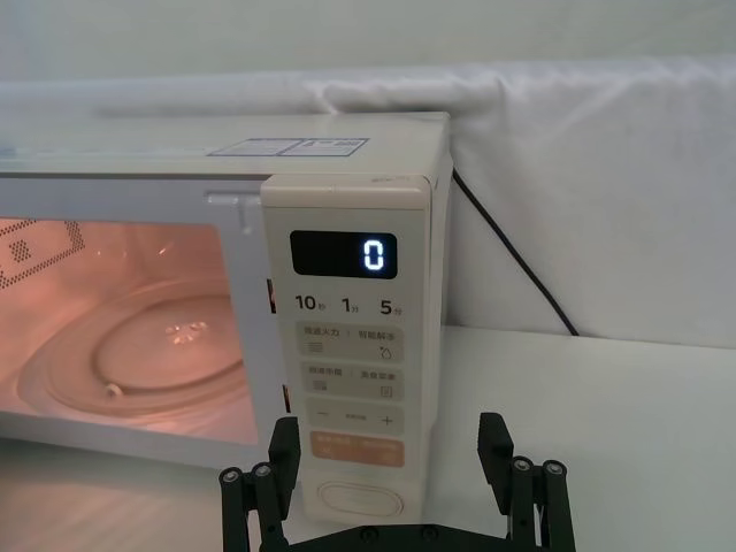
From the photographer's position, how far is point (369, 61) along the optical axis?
542mm

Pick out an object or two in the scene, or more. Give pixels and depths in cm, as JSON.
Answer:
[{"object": "orange key", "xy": [358, 449], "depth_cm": 27.8}, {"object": "button", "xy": [353, 499], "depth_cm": 29.9}]

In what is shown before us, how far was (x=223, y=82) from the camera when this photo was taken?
49.0cm

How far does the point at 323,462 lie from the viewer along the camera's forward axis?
0.29 meters

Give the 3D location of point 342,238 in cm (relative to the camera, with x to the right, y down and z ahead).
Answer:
(-1.2, -1.9, 21.7)

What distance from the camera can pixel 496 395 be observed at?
0.45 m

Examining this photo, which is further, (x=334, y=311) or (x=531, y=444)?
(x=531, y=444)

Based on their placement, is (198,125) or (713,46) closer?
(198,125)

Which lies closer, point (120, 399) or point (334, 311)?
point (334, 311)

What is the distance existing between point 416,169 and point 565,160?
0.952ft

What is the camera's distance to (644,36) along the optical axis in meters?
0.48

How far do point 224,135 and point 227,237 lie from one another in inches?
5.79

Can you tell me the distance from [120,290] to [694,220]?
63.9 cm

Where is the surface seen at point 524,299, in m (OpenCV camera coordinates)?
(0.184, 0.024, 0.529)

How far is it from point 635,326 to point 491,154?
0.846 ft

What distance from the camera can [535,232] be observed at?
489 millimetres

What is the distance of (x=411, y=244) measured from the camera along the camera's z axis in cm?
21.2

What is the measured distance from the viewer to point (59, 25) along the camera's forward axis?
1.954 feet
